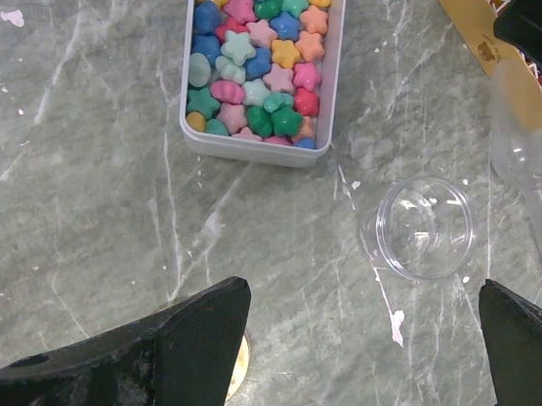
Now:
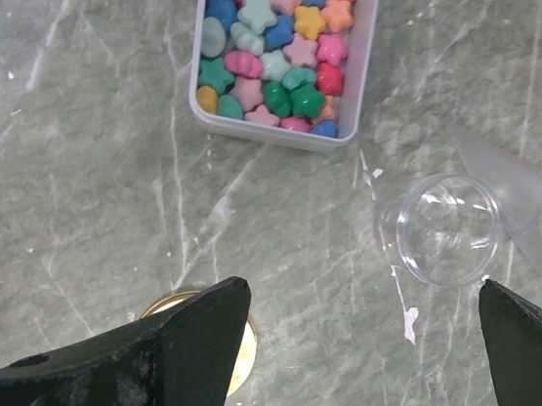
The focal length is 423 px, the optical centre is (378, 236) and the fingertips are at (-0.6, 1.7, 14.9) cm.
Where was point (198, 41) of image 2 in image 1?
[186, 74]
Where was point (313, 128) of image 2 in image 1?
[294, 145]
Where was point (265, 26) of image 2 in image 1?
[245, 58]
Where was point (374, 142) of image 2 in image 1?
[351, 157]
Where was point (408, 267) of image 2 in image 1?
[393, 268]
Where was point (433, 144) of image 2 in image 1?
[405, 157]
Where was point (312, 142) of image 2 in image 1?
[293, 154]
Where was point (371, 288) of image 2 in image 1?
[357, 293]
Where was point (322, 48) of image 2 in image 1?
[298, 75]
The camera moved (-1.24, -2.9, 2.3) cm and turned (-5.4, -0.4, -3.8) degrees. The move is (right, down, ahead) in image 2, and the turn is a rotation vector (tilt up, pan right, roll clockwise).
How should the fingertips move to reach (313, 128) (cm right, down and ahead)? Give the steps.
In image 1: (294, 145)
Lens distortion: small
With the camera's turn undone = (294, 145) rotated by (5.4, 0.4, 3.8) degrees = (303, 97)
Disparity in y = 97 - 128 = -31 px
Pixels from centre = 97 - 236 = -139 px
Depth = (focal length * move down - pixels from centre * move ahead) / disparity = (423 * (-2.9) - (-139) * 2.3) / (-31) = (-1226.7 - (-319.7)) / (-31) = -907 / (-31) = 29.3 cm
Right of the camera = (x - centre x) * depth / focal length = (313 - 378) * 29.3 / 423 = -4.5 cm
Down from the camera = (y - centre y) * depth / focal length = (128 - 236) * 29.3 / 423 = -7.5 cm
Offset = (right, down, depth) - fingertips = (-4.5, -7.5, 29.3) - (-0.6, 1.7, 14.9) = (-3.9, -9.2, 14.4) cm
Between the fingers? no
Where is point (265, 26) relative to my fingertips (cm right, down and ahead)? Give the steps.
In image 1: (245, 58)
Lens distortion: small
With the camera's turn undone = (245, 58) rotated by (5.4, 0.4, 3.8) degrees = (256, 1)
Disparity in y = 1 - 26 = -25 px
Pixels from centre = 1 - 236 = -235 px
Depth = (focal length * move down - pixels from centre * move ahead) / disparity = (423 * (-2.9) - (-235) * 2.3) / (-25) = (-1226.7 - (-540.5)) / (-25) = -686.2 / (-25) = 27.4 cm
Right of the camera ~ -7.4 cm
Down from the camera ~ -13.7 cm
Offset = (right, down, depth) - fingertips = (-7.4, -13.7, 27.4) - (-0.6, 1.7, 14.9) = (-6.8, -15.4, 12.5) cm
Between the fingers? no
